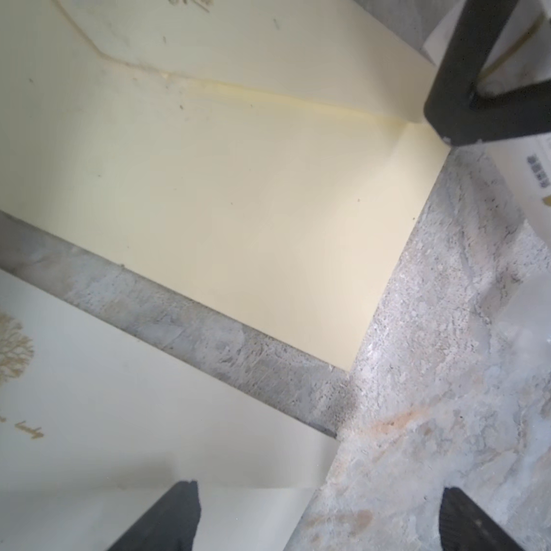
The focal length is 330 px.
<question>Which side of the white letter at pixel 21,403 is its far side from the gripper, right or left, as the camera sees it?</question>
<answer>left</answer>
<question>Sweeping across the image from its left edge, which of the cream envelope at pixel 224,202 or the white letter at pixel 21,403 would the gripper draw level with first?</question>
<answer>the white letter</answer>
